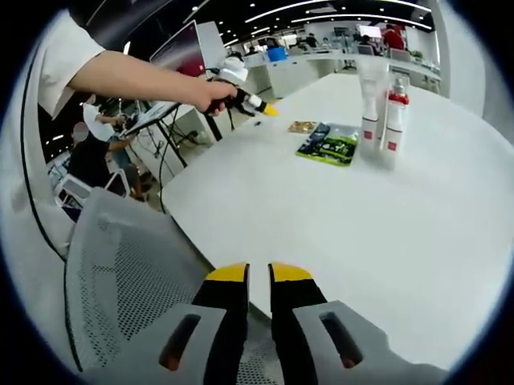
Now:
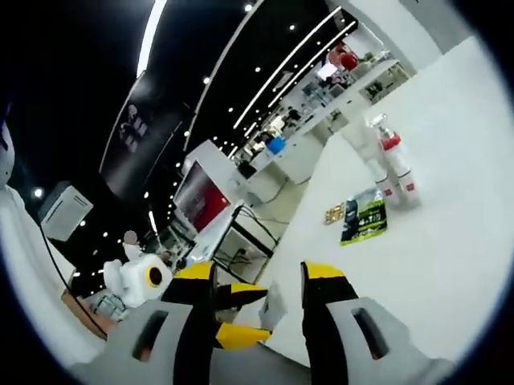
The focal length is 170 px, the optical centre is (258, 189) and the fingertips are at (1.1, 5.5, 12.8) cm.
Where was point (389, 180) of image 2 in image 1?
[377, 125]
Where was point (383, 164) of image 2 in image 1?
[379, 108]
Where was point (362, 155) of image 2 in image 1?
[364, 89]
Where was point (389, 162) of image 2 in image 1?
[386, 111]
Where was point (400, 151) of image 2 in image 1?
[403, 110]
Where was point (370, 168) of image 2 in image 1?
[366, 102]
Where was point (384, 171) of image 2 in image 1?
[376, 114]
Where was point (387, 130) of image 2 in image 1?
[402, 87]
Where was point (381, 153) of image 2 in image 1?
[383, 99]
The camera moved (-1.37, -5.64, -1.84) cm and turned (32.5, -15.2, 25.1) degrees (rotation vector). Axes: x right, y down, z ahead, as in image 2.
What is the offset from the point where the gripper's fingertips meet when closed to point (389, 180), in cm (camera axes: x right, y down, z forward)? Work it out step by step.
Same point in image 1: (377, 125)
Lens distortion: too large to triangulate
Depth ≈ 23.5 cm
Right of the camera ≈ 23.2 cm
Down from the camera ≈ -1.7 cm
Offset = (right, down, depth) - fingertips = (23.2, -1.7, 23.5) - (1.1, 5.5, 12.8) = (22.1, -7.2, 10.7) cm
Between the fingers? no
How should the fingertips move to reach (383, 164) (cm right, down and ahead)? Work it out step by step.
Same point in image 1: (379, 108)
Lens distortion: too large to triangulate
Depth ≈ 23.3 cm
Right of the camera ≈ 21.5 cm
Down from the camera ≈ -4.4 cm
Offset = (right, down, depth) - fingertips = (21.5, -4.4, 23.3) - (1.1, 5.5, 12.8) = (20.4, -9.9, 10.5) cm
Between the fingers? no
